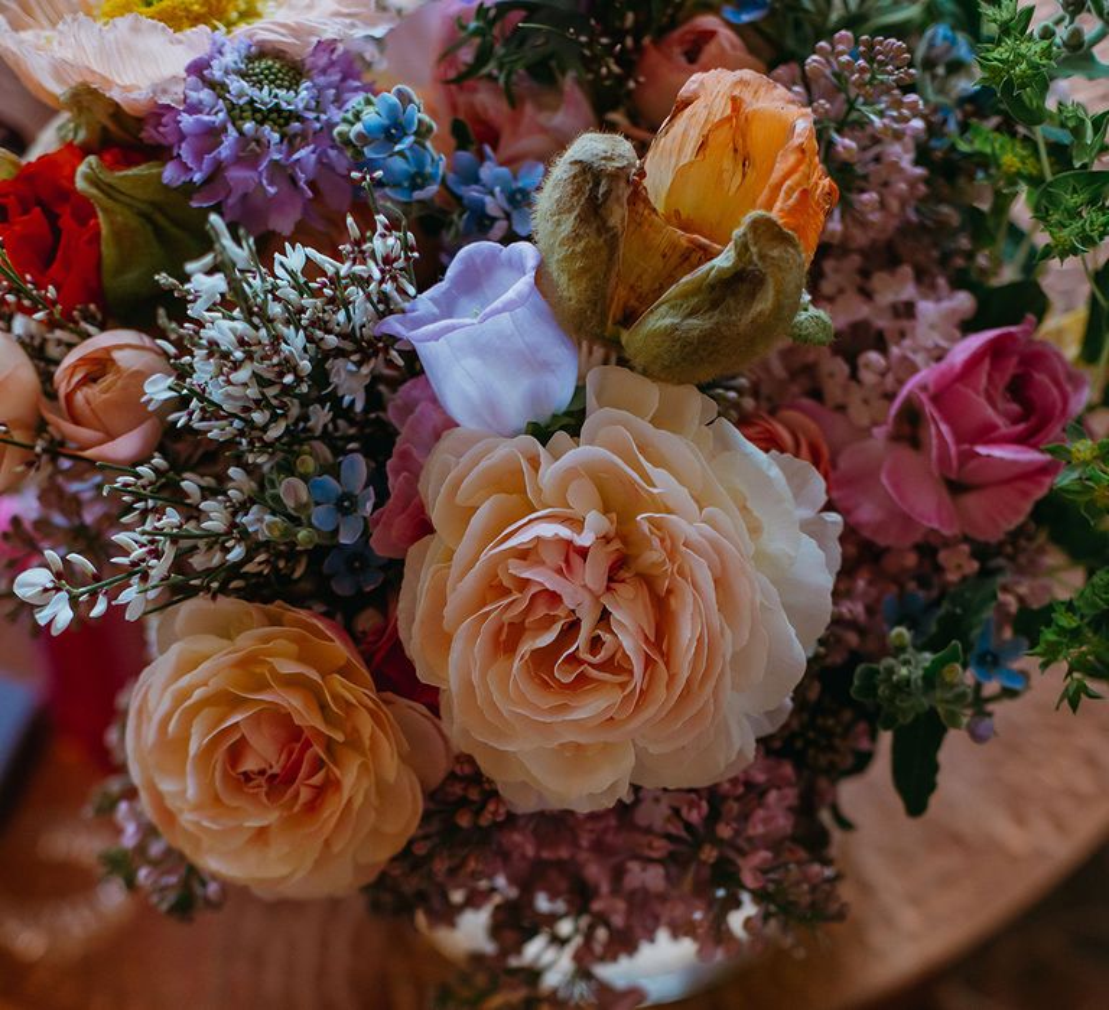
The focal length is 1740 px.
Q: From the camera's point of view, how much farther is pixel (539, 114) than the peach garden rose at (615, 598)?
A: ~2.6 inches
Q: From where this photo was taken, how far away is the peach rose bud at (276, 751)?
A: ~15.6 inches
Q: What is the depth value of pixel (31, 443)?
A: ~16.2 inches
